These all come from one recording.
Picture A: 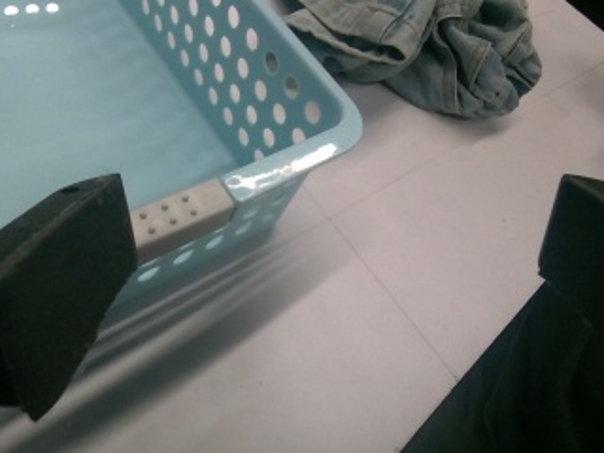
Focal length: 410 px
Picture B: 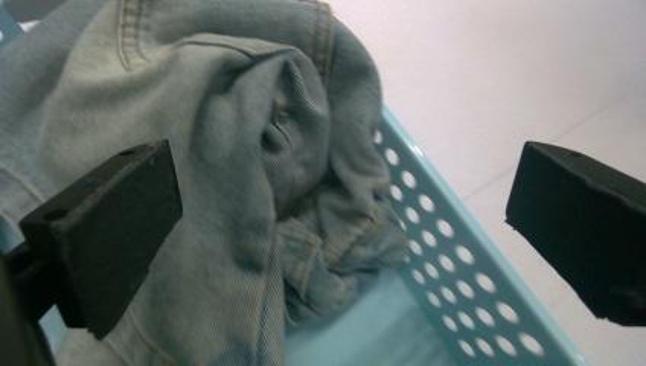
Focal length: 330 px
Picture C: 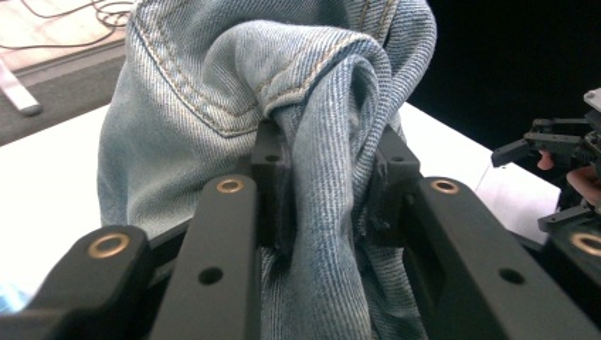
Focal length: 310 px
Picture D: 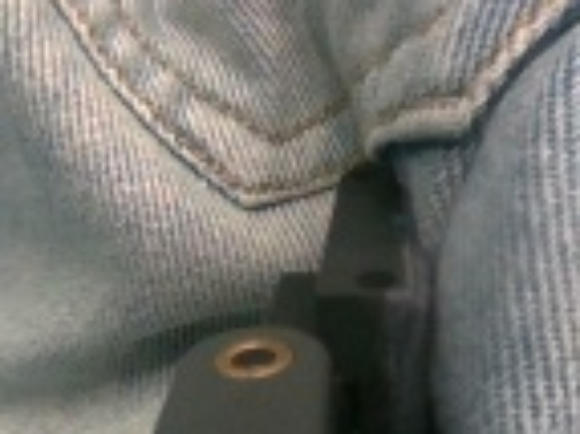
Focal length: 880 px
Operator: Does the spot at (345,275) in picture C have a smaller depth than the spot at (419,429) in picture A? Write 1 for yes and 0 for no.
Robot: 1
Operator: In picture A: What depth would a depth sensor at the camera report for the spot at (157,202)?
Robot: 4.3in
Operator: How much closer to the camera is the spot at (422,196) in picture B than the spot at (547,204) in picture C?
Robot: 11.4in
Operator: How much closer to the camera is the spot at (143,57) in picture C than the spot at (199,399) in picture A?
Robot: 2.2in
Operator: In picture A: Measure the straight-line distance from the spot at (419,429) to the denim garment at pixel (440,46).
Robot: 9.9in
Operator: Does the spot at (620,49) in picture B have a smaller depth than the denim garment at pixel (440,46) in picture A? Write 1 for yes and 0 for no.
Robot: 0
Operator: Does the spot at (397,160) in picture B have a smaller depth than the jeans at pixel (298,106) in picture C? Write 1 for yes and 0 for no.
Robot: 0
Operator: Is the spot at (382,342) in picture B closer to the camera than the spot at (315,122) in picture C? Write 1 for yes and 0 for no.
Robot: 0
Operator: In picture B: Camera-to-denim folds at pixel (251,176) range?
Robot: 4.7in
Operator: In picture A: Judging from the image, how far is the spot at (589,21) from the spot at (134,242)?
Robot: 26.3in
